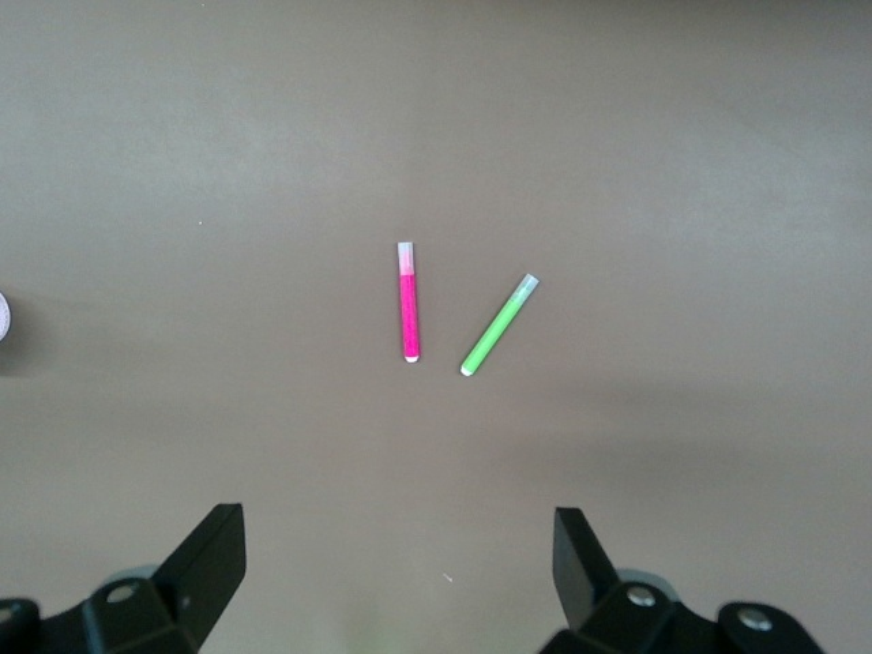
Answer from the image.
From the gripper, is the green pen at (510, 309) toward the right or left edge of the image?
Right
Is the end effector positioned to the left of the magenta-pink pen at (403, 248)? (Y/N)
N
Would moving the gripper ahead by 0.91 m carry its fingertips past the green pen at (510, 309)? (Y/N)
Y
In the direction the gripper is pointing, would moving 1 m take the fingertips beyond the magenta-pink pen at (403, 248)? (Y/N)
Y
Which vertical direction in the image leads the gripper away from the green pen at (510, 309)?
Down
